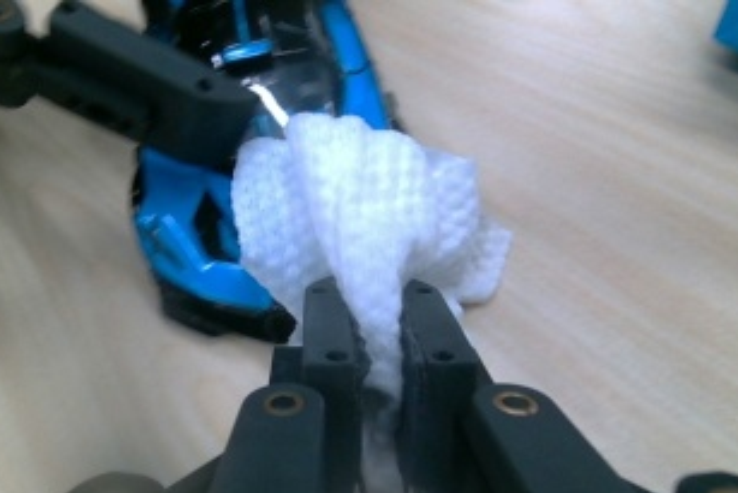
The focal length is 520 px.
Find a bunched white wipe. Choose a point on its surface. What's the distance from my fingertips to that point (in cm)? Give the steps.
Where the fingertips would meet: at (361, 328), depth ≈ 11.2 cm
Bunched white wipe: at (366, 210), depth ≈ 8.9 cm
Forward = object depth - fingertip depth = 8.9 - 11.2 = -2.3 cm
Right of the fingertips ≈ -0.1 cm
Down from the fingertips ≈ -2.2 cm
Total distance = sqrt(forward^2 + right^2 + down^2) = sqrt((-2.3)^2 + (-0.1)^2 + (-2.2)^2) = 3.2 cm
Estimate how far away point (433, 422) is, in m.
0.073
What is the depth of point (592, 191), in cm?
13.6
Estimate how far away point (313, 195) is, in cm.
9.1
